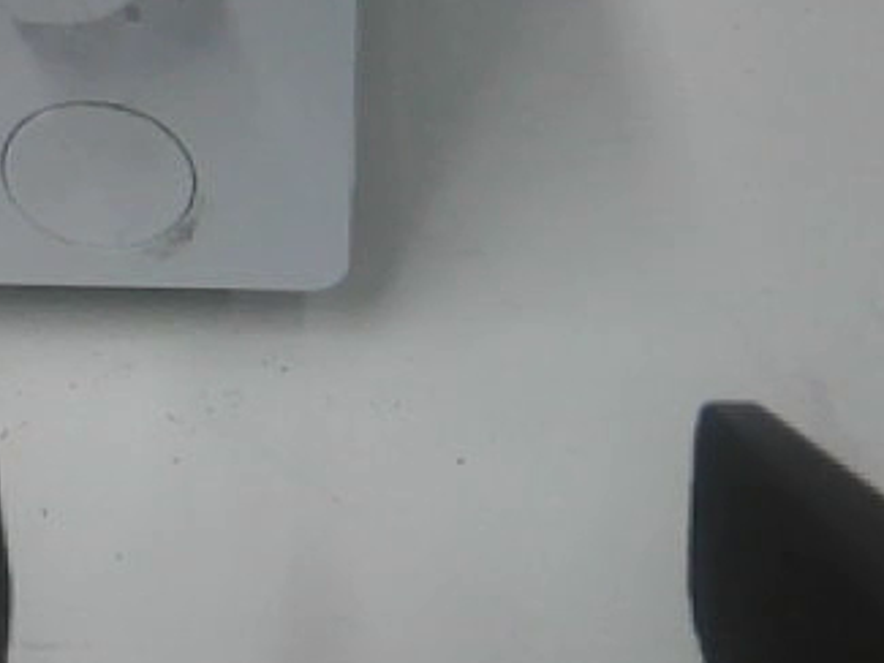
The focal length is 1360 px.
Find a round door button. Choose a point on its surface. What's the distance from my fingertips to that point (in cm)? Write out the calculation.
Where the fingertips would meet: at (328, 504), depth ~ 12.0 cm
Round door button: at (99, 175), depth ~ 24.9 cm
Ahead = object depth - fingertip depth = 24.9 - 12.0 = 12.9 cm
Right of the fingertips ~ -4.2 cm
Down from the fingertips ~ -2.7 cm
Straight-line distance = sqrt(ahead**2 + right**2 + down**2) = sqrt(12.9**2 + (-4.2)**2 + (-2.7)**2) = 13.8 cm
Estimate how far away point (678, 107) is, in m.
0.354
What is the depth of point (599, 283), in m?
0.299
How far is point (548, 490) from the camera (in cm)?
25.4
